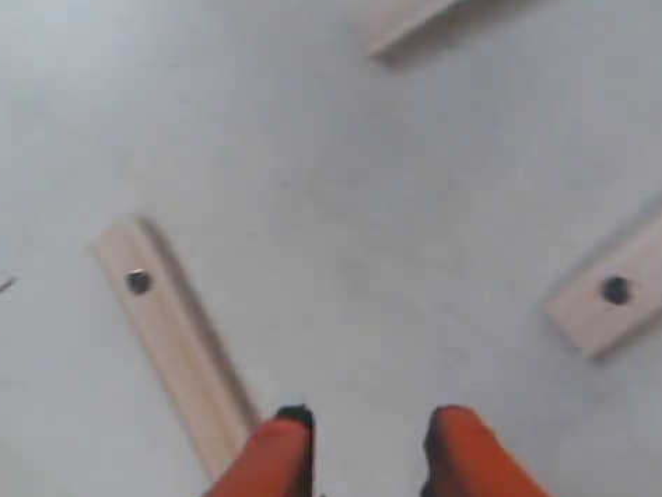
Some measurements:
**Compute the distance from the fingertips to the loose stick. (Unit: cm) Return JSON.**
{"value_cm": 11.0}

